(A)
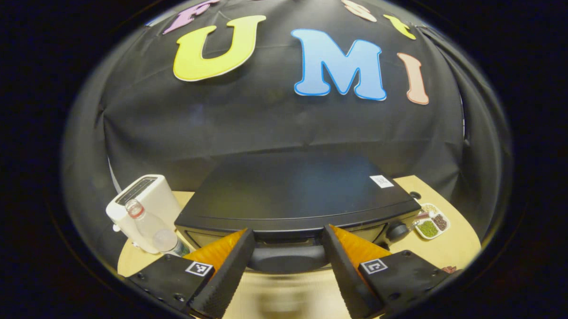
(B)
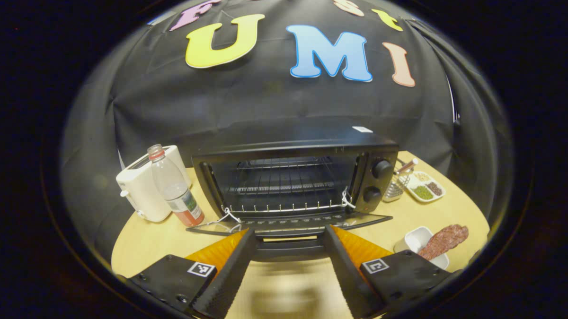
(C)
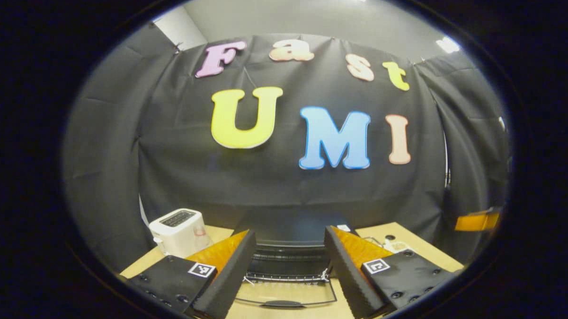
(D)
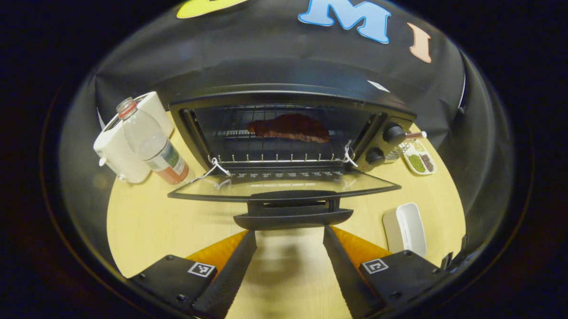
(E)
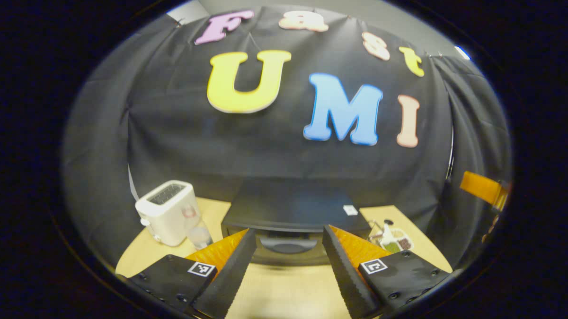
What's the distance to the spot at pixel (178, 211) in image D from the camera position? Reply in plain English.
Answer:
The depth is 8.3 inches.
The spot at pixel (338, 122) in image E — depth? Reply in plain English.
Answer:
Roughly 23.8 inches.
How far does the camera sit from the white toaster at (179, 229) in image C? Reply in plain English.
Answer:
Its depth is about 13.5 inches.
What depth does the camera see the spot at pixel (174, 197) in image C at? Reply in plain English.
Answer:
It's about 25.1 inches away.
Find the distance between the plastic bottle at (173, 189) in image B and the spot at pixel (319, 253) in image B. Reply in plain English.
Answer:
That's roughly 10.3 inches.
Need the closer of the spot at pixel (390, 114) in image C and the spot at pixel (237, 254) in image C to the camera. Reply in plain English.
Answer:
That would be the spot at pixel (237, 254) in image C.
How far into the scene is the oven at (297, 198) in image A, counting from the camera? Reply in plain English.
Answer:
About 7.4 inches.
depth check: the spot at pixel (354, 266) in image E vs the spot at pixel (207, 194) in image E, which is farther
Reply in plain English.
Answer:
The spot at pixel (207, 194) in image E sits farther back.
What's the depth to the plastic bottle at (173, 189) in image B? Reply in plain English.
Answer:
Roughly 8.6 inches from the viewpoint.
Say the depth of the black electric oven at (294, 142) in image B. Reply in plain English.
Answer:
Depth: 8.7 inches.
